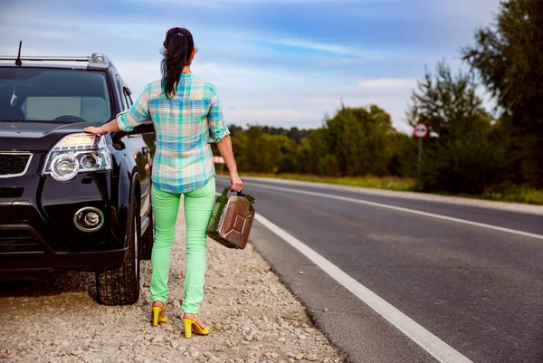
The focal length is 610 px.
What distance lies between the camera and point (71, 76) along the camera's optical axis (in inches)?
201

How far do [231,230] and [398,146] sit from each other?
106 ft

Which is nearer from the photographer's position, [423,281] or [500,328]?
[500,328]

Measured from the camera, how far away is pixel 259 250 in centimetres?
764

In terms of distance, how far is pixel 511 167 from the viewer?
830 inches

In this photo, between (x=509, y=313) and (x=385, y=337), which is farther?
(x=509, y=313)

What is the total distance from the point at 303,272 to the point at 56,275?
237 cm

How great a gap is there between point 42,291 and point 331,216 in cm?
769

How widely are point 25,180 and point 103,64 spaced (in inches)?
73.2

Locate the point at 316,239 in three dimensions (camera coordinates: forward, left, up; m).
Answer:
(8.63, -0.64, -0.82)

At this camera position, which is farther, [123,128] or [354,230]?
[354,230]

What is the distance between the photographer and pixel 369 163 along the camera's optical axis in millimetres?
50281

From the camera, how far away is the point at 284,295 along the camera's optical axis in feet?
16.8

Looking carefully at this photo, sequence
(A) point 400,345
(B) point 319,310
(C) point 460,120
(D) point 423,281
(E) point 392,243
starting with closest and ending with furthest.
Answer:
1. (A) point 400,345
2. (B) point 319,310
3. (D) point 423,281
4. (E) point 392,243
5. (C) point 460,120

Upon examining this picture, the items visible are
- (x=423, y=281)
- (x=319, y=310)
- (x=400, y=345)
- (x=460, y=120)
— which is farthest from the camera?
(x=460, y=120)

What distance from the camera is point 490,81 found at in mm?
25641

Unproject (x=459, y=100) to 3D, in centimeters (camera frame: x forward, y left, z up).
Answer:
(2955, -915, 392)

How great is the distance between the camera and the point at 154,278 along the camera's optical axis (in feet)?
13.3

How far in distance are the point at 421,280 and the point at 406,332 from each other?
1.88 m

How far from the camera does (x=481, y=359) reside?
3.62 m

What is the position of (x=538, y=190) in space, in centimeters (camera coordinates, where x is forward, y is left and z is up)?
(2209, -971, -33)

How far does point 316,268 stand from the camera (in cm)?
641

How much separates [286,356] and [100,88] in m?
2.83
